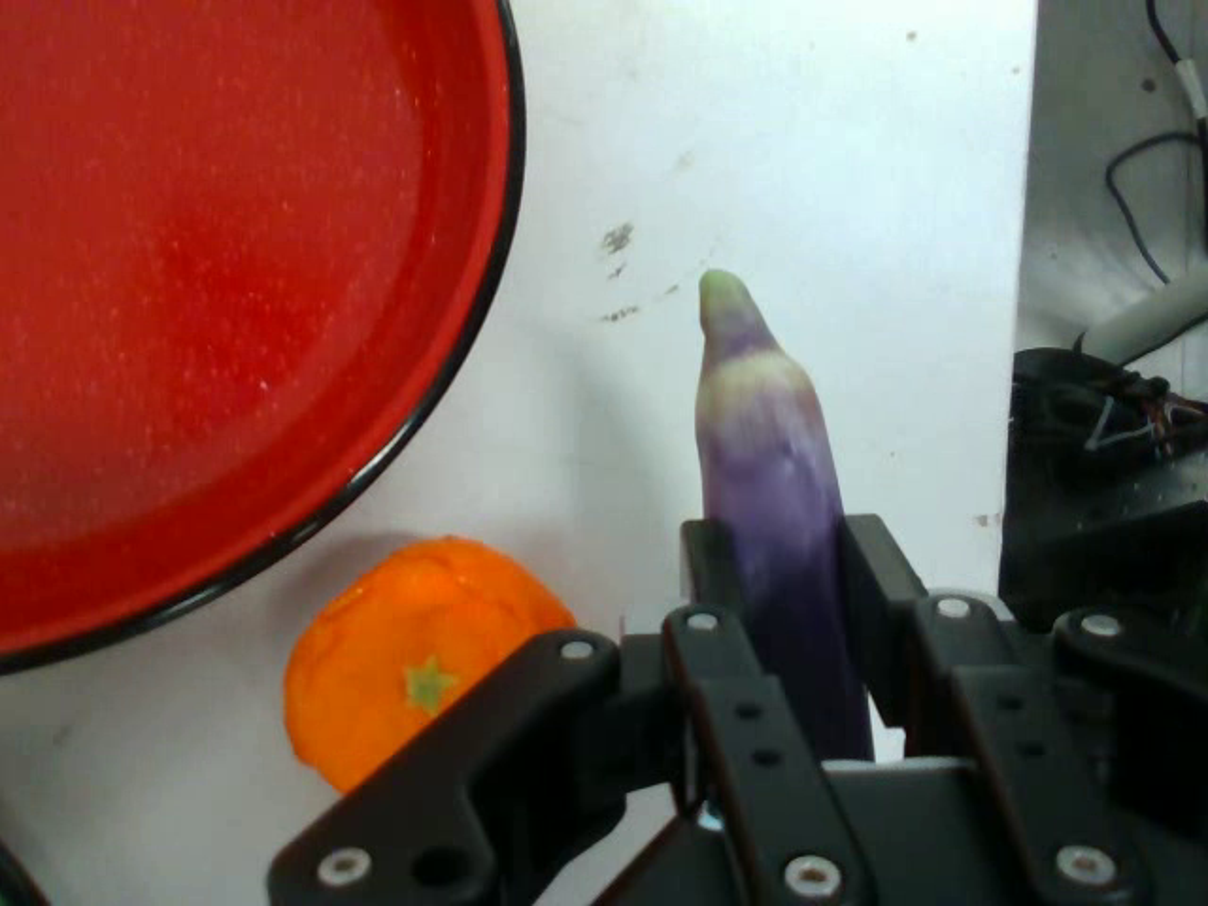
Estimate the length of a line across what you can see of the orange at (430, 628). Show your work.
Actual span ≈ 5.3 cm
Opposite edges: (288, 733), (517, 564)
Span in pixels = √((517 − 288)² + (733 − 564)²) = 285 px
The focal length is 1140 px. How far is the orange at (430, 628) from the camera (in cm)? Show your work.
Distance from the camera = focal length × actual span / span in pixels = 1140 × 5.3 / 285 = 21.2 cm
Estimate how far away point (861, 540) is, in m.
0.184
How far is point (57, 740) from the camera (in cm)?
24.8
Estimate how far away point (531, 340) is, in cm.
28.8
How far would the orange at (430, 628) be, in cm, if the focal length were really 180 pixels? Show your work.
Distance from the camera = focal length × actual span / span in pixels = 180 × 5.3 / 285 = 3.3 cm
